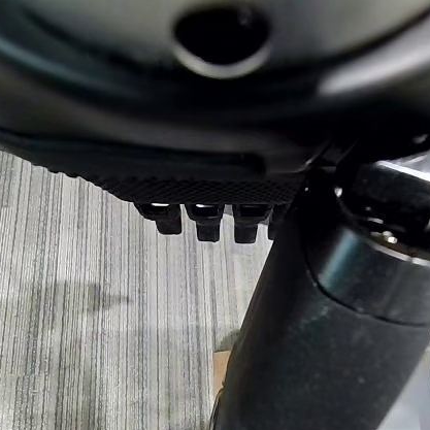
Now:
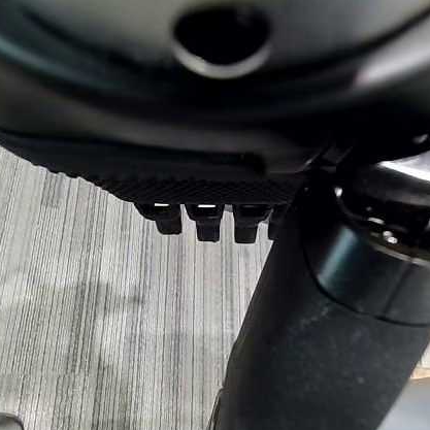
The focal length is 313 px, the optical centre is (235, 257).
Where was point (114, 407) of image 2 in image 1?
[78, 405]
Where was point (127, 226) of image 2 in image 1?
[84, 223]
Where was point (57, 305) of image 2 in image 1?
[12, 307]
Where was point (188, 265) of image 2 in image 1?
[150, 260]
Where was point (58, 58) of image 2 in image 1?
on the gripper
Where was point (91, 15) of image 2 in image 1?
on the gripper
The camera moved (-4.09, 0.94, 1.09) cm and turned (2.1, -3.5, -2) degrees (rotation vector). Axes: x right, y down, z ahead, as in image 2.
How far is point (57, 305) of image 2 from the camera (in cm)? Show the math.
Same point in image 1: (12, 307)
Lens distortion: small
Corrected for the turn = (12, 307) rotated by (-2.1, 3.5, 2) degrees = (37, 309)
Parallax in x = 37 - 57 = -20 px
Pixels from centre = 37 - 235 = -198 px
Depth = (focal length · move right - pixels from centre · move ahead) / parallax = (313 · (-4.09) - (-198) · 1.09) / (-20) = (-1280.17 - (-215.82)) / (-20) = -1064.35 / (-20) = 53.2 cm
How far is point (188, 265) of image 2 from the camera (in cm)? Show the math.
Same point in image 1: (150, 260)
Lens distortion: small
Corrected for the turn = (150, 260) rotated by (-2.1, 3.5, 2) degrees = (170, 269)
Parallax in x = 170 - 188 = -18 px
Pixels from centre = 170 - 235 = -65 px
Depth = (focal length · move right - pixels from centre · move ahead) / parallax = (313 · (-4.09) - (-65) · 1.09) / (-18) = (-1280.17 - (-70.85)) / (-18) = -1209.32 / (-18) = 67.2 cm
